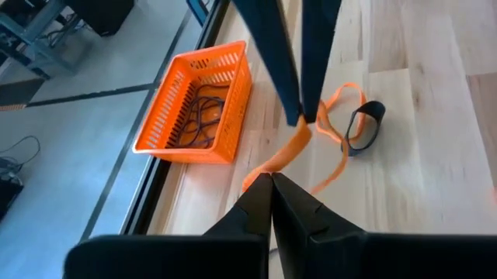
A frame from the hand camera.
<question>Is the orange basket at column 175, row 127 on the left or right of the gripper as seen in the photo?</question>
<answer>Left</answer>
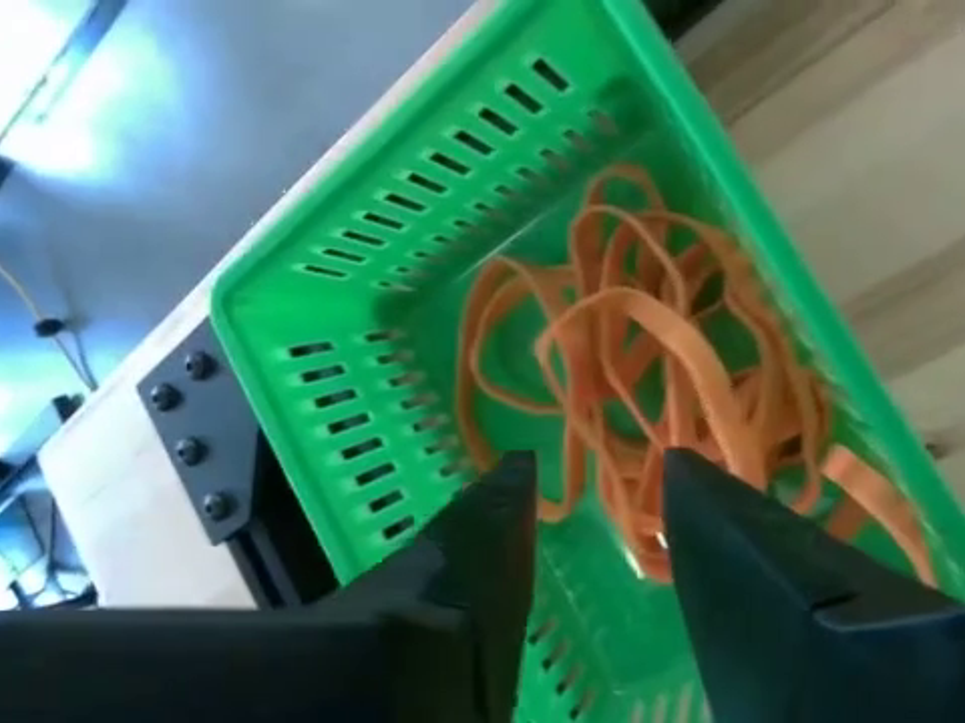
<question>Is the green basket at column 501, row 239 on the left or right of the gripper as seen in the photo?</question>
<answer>Left</answer>
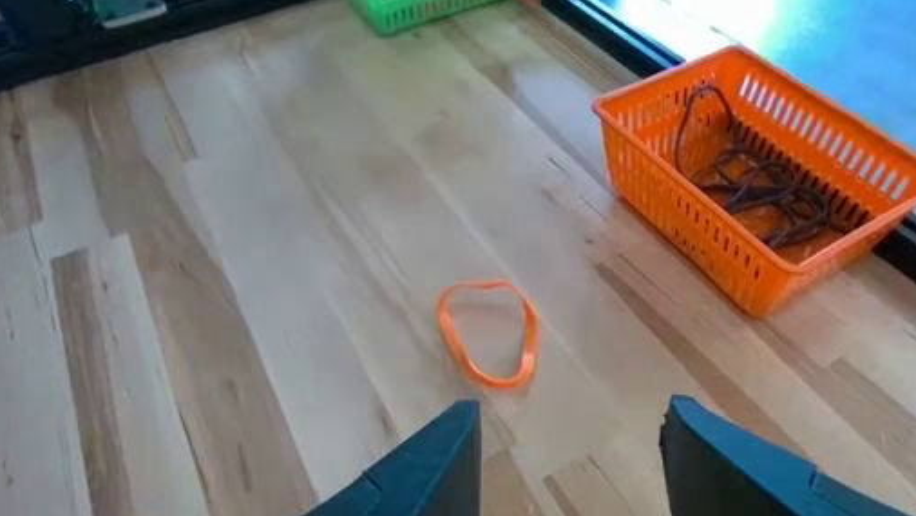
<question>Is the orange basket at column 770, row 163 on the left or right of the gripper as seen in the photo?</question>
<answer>Right</answer>
